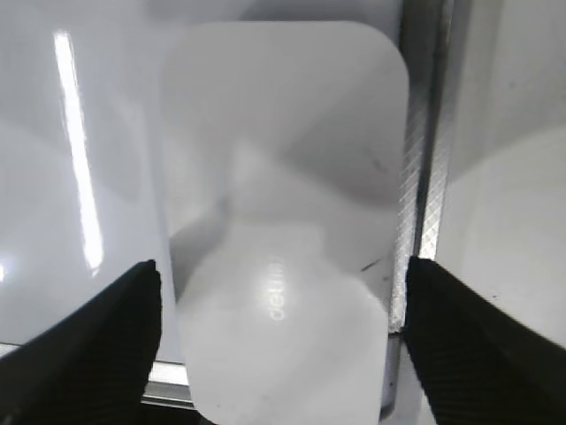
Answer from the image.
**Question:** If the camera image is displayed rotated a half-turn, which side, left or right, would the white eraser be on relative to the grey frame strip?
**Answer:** Right

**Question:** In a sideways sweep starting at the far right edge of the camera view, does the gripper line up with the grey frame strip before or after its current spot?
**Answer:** Before

